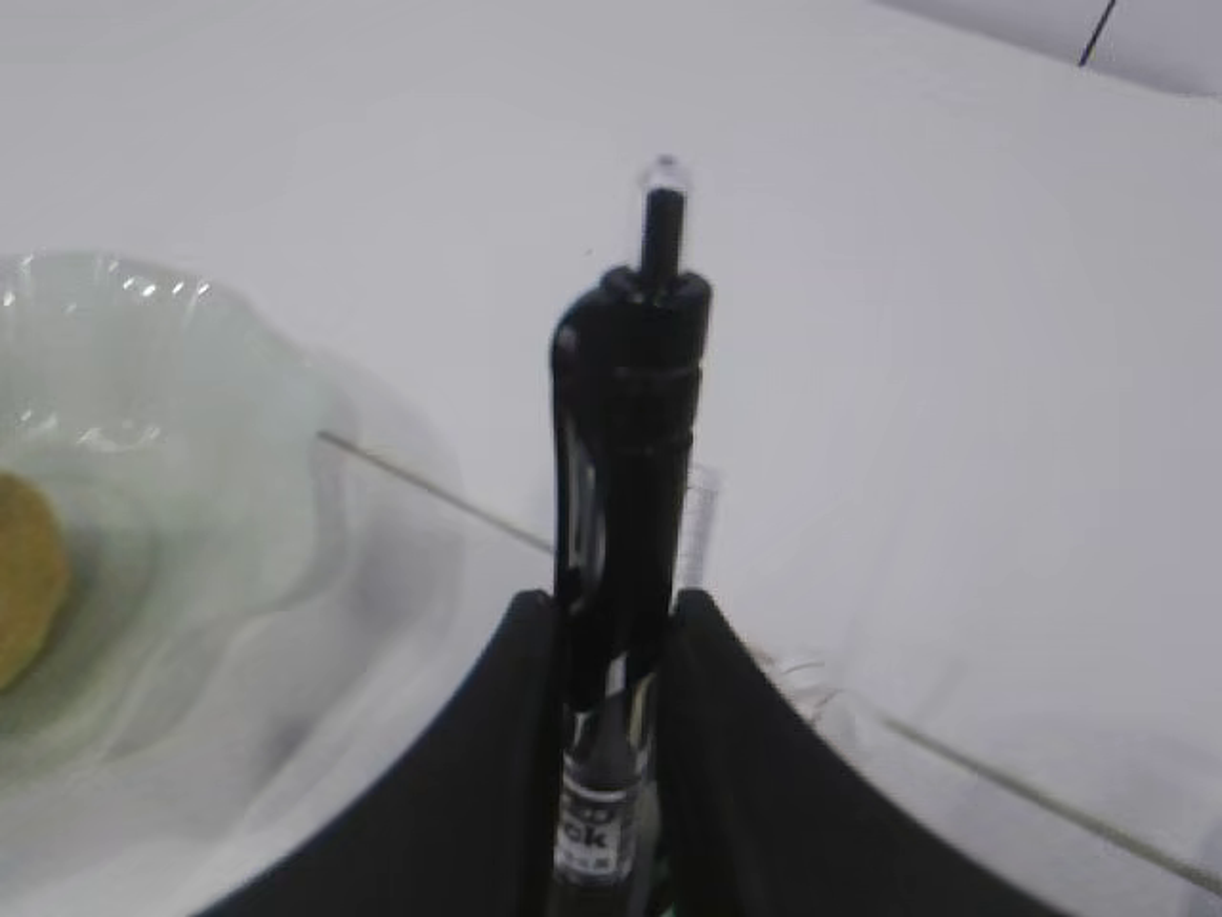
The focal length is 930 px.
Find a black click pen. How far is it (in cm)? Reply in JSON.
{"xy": [631, 339], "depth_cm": 9.1}
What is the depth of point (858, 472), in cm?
39.8
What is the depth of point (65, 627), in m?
0.312
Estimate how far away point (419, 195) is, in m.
0.511
